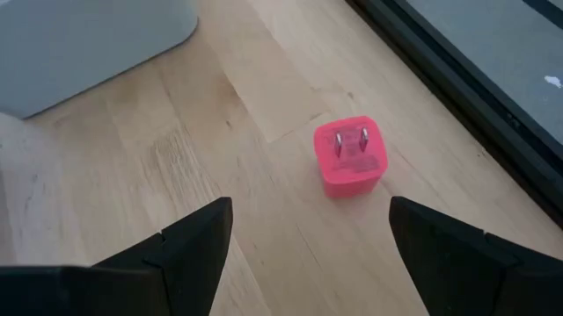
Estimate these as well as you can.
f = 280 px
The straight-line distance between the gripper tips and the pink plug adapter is 5.2cm.
